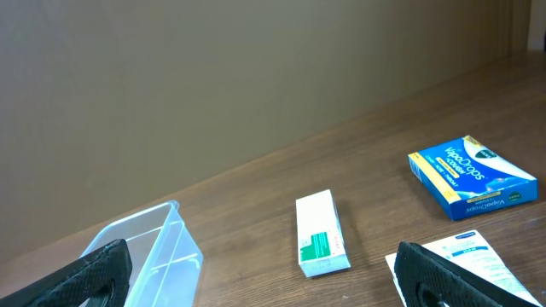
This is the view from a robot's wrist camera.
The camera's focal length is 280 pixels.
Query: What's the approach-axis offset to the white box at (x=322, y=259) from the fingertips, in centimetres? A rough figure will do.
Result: 15
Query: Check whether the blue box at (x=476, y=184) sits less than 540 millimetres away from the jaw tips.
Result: Yes
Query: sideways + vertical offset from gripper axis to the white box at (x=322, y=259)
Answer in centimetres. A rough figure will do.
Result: right by 5 and down by 15
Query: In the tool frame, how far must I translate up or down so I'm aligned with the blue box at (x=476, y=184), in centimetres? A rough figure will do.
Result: down by 8
